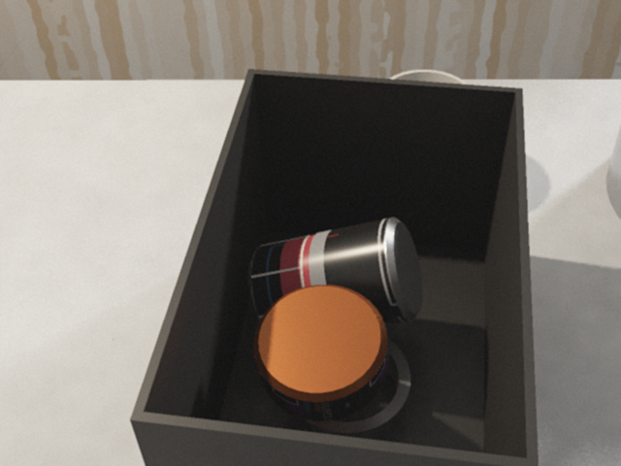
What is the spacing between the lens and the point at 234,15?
1.180 meters

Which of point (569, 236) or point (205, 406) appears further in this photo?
point (569, 236)

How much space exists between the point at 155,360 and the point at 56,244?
1.088ft

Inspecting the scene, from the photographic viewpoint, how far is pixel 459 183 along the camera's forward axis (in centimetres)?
66.7

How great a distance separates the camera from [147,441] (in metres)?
0.433

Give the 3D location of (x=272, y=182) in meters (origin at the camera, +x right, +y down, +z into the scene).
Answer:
(-0.032, -0.042, 0.697)

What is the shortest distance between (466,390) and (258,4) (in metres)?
0.721

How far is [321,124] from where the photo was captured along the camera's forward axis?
645 mm

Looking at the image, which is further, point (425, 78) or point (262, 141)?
point (425, 78)

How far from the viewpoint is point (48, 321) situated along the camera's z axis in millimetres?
679

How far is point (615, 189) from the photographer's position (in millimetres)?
745

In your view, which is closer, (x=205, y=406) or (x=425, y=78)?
(x=205, y=406)

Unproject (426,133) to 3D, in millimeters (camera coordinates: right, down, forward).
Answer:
(88, -75, 636)

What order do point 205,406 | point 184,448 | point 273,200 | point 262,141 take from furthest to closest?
point 273,200 → point 262,141 → point 205,406 → point 184,448

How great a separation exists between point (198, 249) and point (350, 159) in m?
0.202

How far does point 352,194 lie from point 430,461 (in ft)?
1.056

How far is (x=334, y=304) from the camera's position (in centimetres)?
54.2

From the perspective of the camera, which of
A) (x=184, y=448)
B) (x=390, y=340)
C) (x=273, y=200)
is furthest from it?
(x=273, y=200)

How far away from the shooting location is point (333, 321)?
53.4cm

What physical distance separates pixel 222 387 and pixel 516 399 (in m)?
0.238

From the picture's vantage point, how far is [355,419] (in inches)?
23.91

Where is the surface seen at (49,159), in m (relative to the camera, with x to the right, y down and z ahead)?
(-0.253, -0.071, 0.817)

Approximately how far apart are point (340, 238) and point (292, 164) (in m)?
0.116
